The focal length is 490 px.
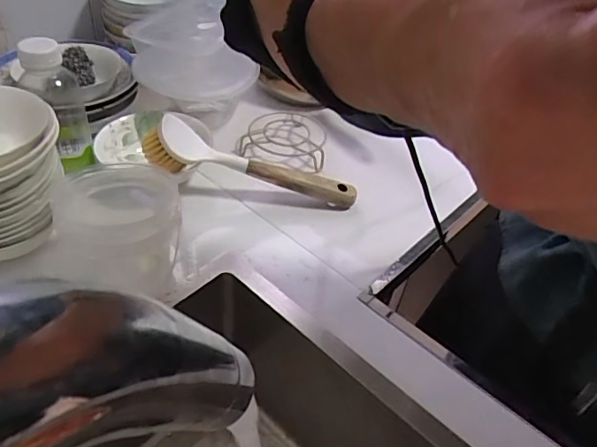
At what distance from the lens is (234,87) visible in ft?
2.159

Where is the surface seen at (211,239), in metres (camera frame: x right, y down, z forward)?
(-0.095, 0.018, 0.533)

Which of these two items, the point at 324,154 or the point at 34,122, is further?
the point at 324,154

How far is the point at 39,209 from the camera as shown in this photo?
0.446 m

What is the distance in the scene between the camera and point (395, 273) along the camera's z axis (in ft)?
1.722

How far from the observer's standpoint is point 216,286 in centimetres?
49.4

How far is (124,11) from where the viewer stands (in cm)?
70.8

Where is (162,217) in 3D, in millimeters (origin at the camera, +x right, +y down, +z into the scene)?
(-135, -6, 479)

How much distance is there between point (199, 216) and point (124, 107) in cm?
21.8

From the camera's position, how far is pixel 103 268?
0.464 metres

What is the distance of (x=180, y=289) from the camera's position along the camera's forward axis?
1.585 ft

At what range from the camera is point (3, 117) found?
0.466m

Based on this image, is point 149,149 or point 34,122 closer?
point 34,122

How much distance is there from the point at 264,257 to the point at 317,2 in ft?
1.148

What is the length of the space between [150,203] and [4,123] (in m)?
0.164

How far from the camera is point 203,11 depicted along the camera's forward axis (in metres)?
0.693

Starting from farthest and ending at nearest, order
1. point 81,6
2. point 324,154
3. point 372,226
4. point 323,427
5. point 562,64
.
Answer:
1. point 81,6
2. point 324,154
3. point 372,226
4. point 323,427
5. point 562,64

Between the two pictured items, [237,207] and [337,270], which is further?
[237,207]

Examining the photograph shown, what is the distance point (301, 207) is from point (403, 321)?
7.34 inches

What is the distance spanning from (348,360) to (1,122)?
40.4 cm

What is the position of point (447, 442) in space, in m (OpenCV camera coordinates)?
(0.118, 0.174, 0.405)

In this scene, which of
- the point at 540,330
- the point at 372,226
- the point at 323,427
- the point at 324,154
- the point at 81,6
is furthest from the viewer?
the point at 81,6

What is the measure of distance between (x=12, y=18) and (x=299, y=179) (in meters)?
0.582
